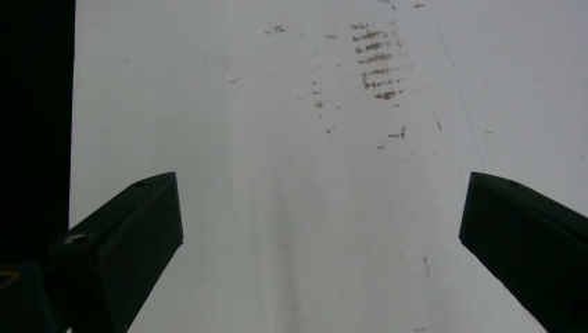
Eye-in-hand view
lens-to-white sheet at (291, 208) distance ... 213 mm
sensor-to-surface at (241, 293) distance ... 198 mm
camera range to the surface at (516, 24) ... 262 mm
